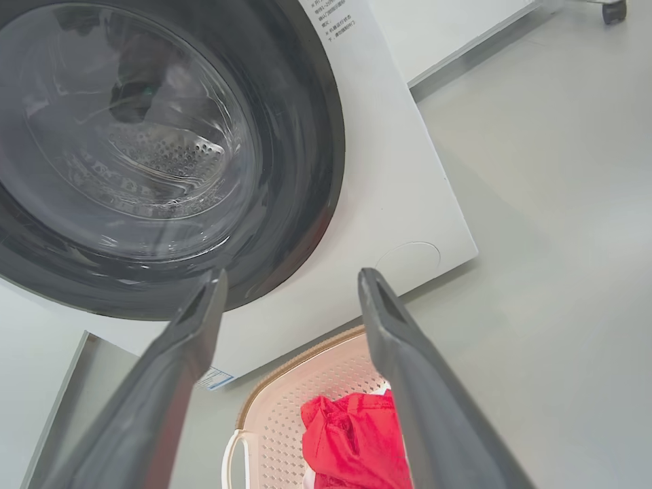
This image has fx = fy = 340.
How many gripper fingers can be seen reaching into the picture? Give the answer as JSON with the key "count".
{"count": 2}

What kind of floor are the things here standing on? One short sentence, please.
They are standing on a smooth, plain grey floor.

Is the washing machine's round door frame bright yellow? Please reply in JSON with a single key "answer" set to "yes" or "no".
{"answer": "no"}

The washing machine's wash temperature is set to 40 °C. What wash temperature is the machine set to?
40 °C

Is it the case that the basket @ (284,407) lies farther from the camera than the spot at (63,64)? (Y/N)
Y

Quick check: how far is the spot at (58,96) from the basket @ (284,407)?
494 mm

